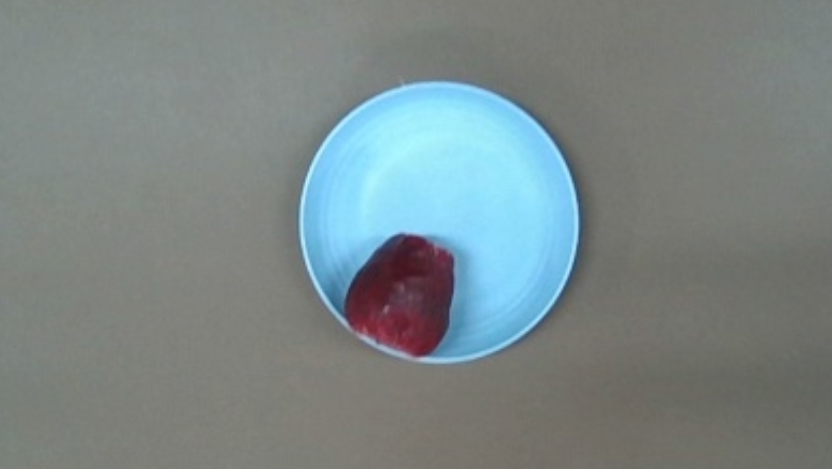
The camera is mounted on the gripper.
What's the depth of the apple near (403, 295) in this frame? Reply in plain English. Looks like 561 mm.
What distance is the blue plate near (484, 168) from the camera at? Reply in plain English. Estimated at 606 mm.
Estimate the apple near (403, 295)'s real width, not how big it looks in the image. Reply in plain English. Around 68 mm, I'd say.
